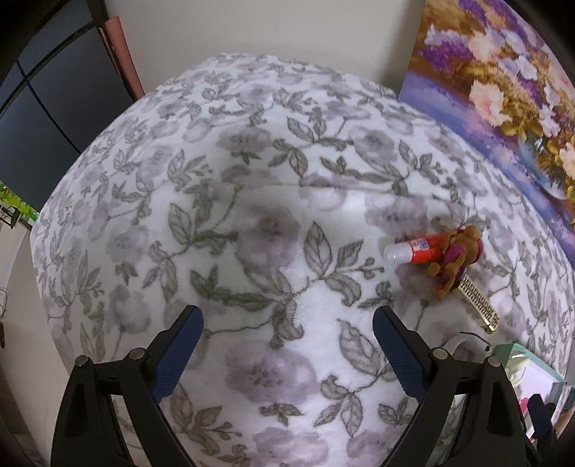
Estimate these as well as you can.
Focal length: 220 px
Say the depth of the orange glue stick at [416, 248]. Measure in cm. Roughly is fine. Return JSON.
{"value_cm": 17}
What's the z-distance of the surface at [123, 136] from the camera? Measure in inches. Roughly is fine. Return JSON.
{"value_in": 12}
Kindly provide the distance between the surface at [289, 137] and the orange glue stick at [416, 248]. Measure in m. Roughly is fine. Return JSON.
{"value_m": 0.20}
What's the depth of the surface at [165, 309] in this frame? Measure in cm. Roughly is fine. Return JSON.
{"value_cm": 18}
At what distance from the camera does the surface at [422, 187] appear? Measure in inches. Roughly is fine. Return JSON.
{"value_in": 9}
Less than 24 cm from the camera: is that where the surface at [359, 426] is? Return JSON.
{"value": true}
